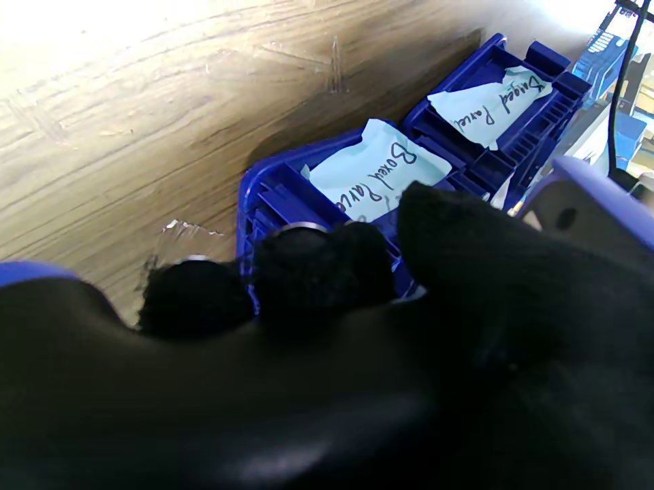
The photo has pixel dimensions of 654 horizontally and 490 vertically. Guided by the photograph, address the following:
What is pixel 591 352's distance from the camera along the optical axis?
0.062 metres

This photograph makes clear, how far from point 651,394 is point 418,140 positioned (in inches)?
14.24

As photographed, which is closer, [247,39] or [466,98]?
[247,39]

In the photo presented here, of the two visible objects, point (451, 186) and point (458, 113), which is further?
point (458, 113)

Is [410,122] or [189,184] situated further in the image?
[410,122]

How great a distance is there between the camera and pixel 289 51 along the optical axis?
262 millimetres

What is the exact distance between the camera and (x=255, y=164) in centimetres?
29.4

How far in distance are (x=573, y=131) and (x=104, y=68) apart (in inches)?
36.55

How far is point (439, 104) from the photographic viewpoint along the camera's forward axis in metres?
0.421

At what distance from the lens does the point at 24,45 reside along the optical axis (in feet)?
0.533

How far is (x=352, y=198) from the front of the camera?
320 mm

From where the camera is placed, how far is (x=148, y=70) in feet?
0.670

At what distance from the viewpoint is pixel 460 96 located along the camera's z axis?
42.8cm

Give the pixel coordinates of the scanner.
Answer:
(590, 204)

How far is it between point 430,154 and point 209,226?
8.61 inches

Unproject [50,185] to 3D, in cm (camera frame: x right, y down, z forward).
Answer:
(-14.7, -3.2, 21.0)

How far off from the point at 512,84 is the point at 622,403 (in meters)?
0.464

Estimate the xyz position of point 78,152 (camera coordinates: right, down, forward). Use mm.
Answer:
(-132, -49, 208)
